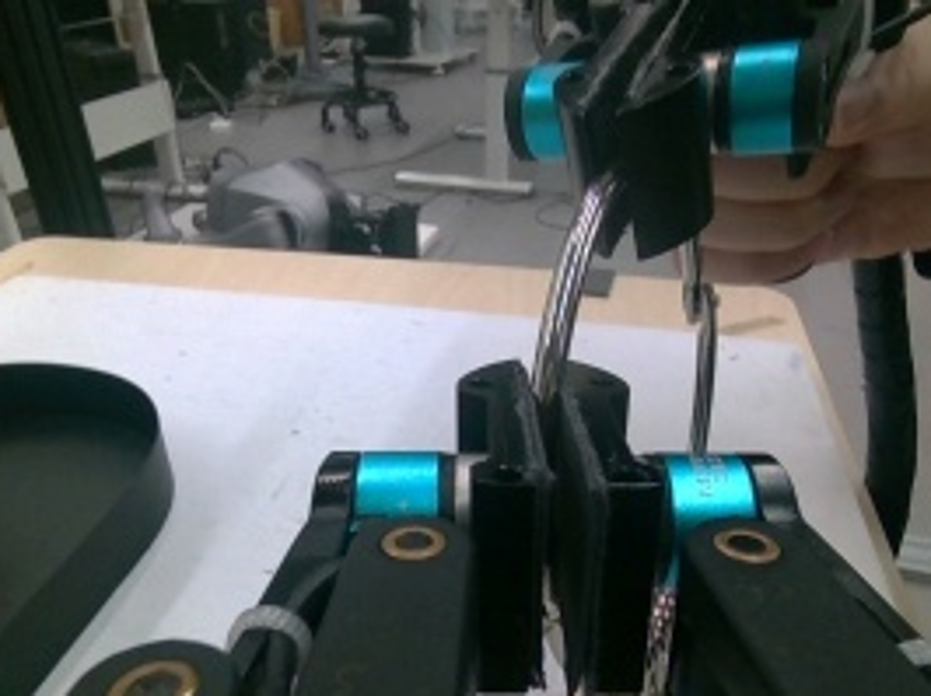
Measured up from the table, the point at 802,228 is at 13 cm.
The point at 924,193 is 14 cm above the table.
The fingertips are 13 cm off the table.
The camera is 20 cm above the table.
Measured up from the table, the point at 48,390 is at 2 cm.
